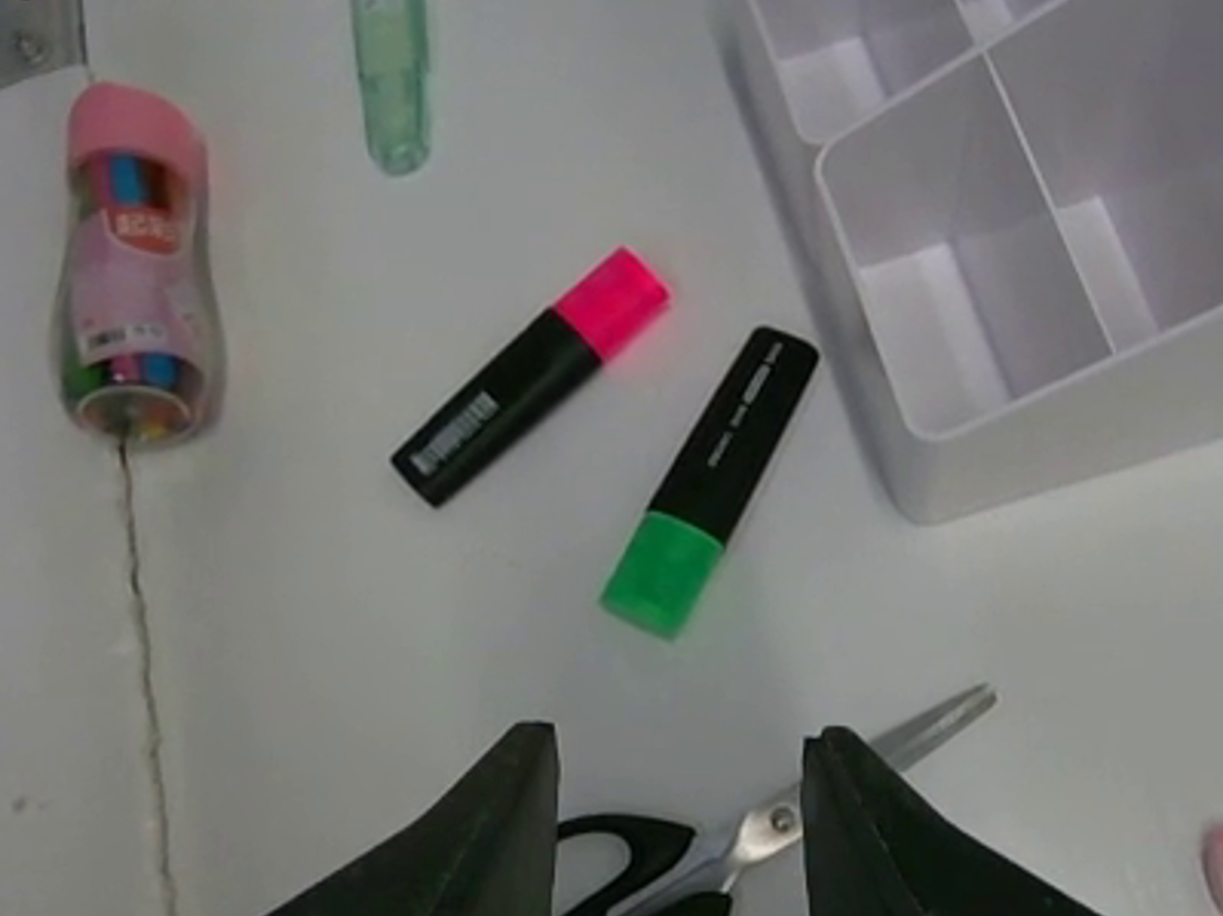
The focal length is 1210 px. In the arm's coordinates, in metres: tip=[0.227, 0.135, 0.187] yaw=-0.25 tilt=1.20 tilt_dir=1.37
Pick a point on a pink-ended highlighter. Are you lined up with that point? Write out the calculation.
Pink-ended highlighter: pixel (528, 378)
Going straight down, the gripper lands at: (780, 904)
Offset right in the picture ≈ -0.075 m
Offset up in the picture ≈ 0.165 m
Picture right, in the arm's axes = (cos(yaw), sin(yaw)) = (cos(-0.25), sin(-0.25)) = (0.969, -0.247)
Picture up, in the arm's axes = (-sin(yaw), cos(yaw)) = (0.247, 0.969)
Move = offset right * picture right + offset up * picture up = -0.075 * (0.969, -0.247) + 0.165 * (0.247, 0.969) = (-0.032, 0.178) m
New position = tip + move = (0.227, 0.135) + (-0.032, 0.178) = (0.195, 0.313) m
Distance to move = sqrt((-0.032)^2 + 0.178^2) = 0.181 m
Lined up (within 0.02 m)? 0.181 >= 0.02, so no
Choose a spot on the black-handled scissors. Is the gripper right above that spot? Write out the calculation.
Black-handled scissors: pixel (706, 899)
Going straight down, the gripper lands at: (780, 904)
Offset right in the picture ≈ -0.021 m
Offset up in the picture ≈ 0.002 m
Picture right, in the arm's axes = (cos(yaw), sin(yaw)) = (cos(-0.25), sin(-0.25)) = (0.969, -0.247)
Picture up, in the arm's axes = (-sin(yaw), cos(yaw)) = (0.247, 0.969)
Move = offset right * picture right + offset up * picture up = -0.021 * (0.969, -0.247) + 0.002 * (0.247, 0.969) = (-0.020, 0.007) m
New position = tip + move = (0.227, 0.135) + (-0.020, 0.007) = (0.207, 0.142) m
Distance to move = sqrt((-0.020)^2 + 0.007^2) = 0.021 m
Lined up (within 0.02 m)? 0.021 >= 0.02, so no
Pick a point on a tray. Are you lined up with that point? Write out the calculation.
Tray: pixel (1013, 470)
Going straight down, the gripper lands at: (780, 904)
Offset right in the picture ≈ 0.070 m
Offset up in the picture ≈ 0.114 m
Picture right, in the arm's axes = (cos(yaw), sin(yaw)) = (cos(-0.25), sin(-0.25)) = (0.969, -0.247)
Picture up, in the arm's axes = (-sin(yaw), cos(yaw)) = (0.247, 0.969)
Move = offset right * picture right + offset up * picture up = 0.070 * (0.969, -0.247) + 0.114 * (0.247, 0.969) = (0.096, 0.093) m
New position = tip + move = (0.227, 0.135) + (0.096, 0.093) = (0.323, 0.228) m
Distance to move = sqrt(0.096^2 + 0.093^2) = 0.134 m
Lined up (within 0.02 m)? 0.134 >= 0.02, so no
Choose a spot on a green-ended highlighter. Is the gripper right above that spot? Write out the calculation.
Green-ended highlighter: pixel (715, 476)
Going straight down, the gripper lands at: (780, 904)
Offset right in the picture ≈ -0.015 m
Offset up in the picture ≈ 0.126 m
Picture right, in the arm's axes = (cos(yaw), sin(yaw)) = (cos(-0.25), sin(-0.25)) = (0.969, -0.247)
Picture up, in the arm's axes = (-sin(yaw), cos(yaw)) = (0.247, 0.969)
Move = offset right * picture right + offset up * picture up = -0.015 * (0.969, -0.247) + 0.126 * (0.247, 0.969) = (0.017, 0.126) m
New position = tip + move = (0.227, 0.135) + (0.017, 0.126) = (0.244, 0.261) m
Distance to move = sqrt(0.017^2 + 0.126^2) = 0.127 m
Lined up (within 0.02 m)? 0.127 >= 0.02, so no
